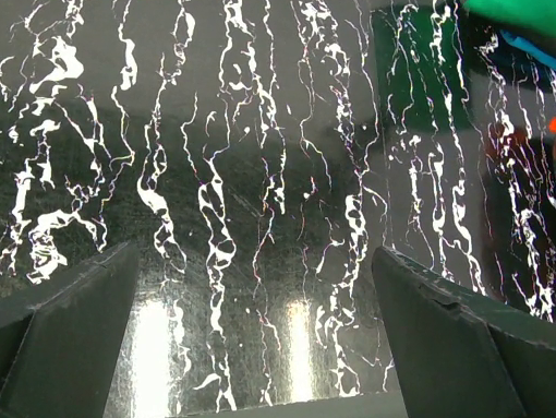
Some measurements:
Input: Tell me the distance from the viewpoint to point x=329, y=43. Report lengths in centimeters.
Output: 51.0cm
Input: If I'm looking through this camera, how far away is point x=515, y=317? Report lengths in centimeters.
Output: 8.7cm
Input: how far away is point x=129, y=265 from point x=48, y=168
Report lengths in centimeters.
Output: 24.0cm
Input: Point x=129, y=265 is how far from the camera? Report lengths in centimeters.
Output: 13.6cm
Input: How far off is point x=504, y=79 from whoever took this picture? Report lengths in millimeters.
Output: 676mm
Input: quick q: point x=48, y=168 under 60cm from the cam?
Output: Yes
